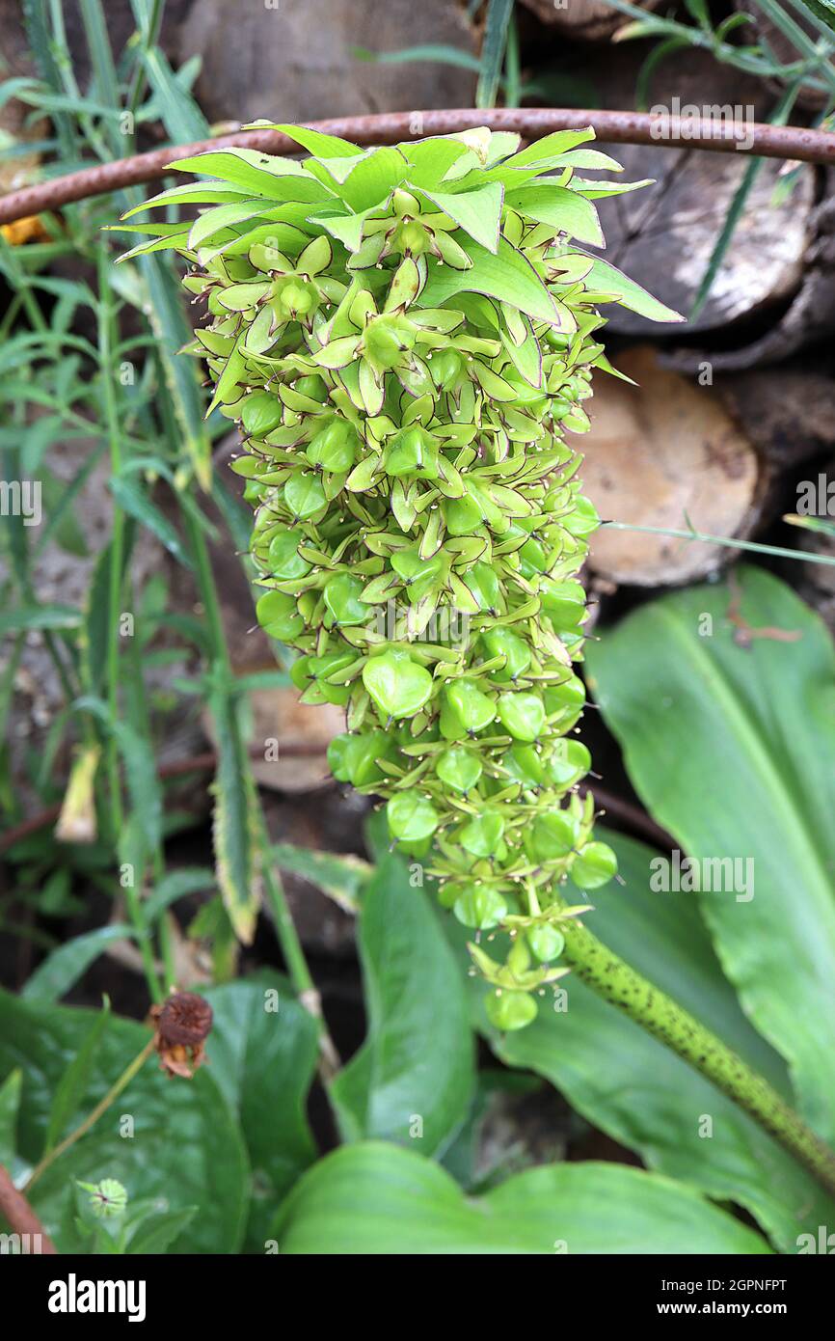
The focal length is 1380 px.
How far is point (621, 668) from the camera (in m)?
0.424
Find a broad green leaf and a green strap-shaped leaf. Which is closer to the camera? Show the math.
Broad green leaf: at (500, 1217), depth ≈ 32.2 cm
Green strap-shaped leaf: at (406, 1022), depth ≈ 38.2 cm
Comparison: 32.2 < 38.2
Answer: broad green leaf
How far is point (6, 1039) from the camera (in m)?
0.356
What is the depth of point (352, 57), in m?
0.423
